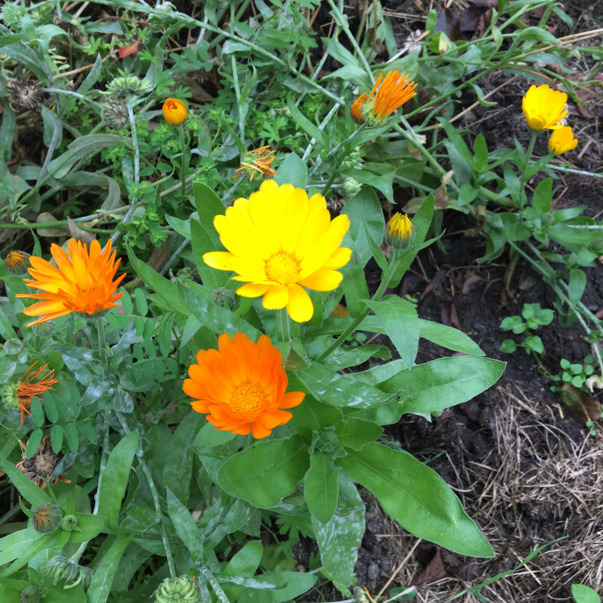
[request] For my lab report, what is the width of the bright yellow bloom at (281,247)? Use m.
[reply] 0.064
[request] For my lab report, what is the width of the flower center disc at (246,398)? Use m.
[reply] 0.019
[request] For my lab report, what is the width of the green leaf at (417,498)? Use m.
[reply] 0.032
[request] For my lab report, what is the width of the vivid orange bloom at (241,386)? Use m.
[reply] 0.053
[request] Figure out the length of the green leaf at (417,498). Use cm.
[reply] 9.5
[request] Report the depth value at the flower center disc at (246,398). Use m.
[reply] 0.384
